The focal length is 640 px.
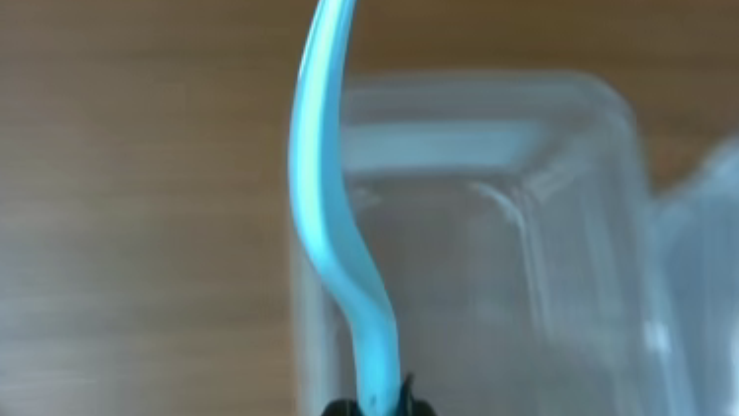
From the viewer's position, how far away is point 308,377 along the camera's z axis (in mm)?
314

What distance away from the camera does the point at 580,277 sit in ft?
1.11

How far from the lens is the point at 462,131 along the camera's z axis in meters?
0.35

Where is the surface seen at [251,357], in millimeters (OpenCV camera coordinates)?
(-57, 73, 314)

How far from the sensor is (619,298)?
0.34 metres

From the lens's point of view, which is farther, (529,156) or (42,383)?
(529,156)

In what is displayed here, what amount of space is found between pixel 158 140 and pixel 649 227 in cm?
26.9

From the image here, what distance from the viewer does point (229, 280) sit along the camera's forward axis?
324 millimetres

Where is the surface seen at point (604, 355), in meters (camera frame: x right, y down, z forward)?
(0.121, 0.076, 0.327)

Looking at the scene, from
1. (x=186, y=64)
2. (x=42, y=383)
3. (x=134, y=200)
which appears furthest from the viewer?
(x=186, y=64)

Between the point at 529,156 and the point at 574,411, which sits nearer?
the point at 574,411

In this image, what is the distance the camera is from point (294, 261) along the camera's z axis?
0.33m

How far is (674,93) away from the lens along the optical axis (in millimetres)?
372

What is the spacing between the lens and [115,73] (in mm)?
348

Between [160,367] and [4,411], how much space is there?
2.83 inches

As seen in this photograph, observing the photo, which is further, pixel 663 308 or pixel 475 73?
pixel 475 73

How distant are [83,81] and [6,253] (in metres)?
0.10

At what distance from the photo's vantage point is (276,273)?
32.6 cm

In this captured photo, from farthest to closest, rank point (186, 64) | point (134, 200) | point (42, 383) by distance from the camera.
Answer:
point (186, 64) → point (134, 200) → point (42, 383)

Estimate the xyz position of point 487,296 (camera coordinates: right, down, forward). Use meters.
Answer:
(0.061, 0.046, 0.330)

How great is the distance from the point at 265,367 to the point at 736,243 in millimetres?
264

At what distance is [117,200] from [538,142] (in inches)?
8.95

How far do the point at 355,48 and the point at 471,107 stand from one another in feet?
0.24
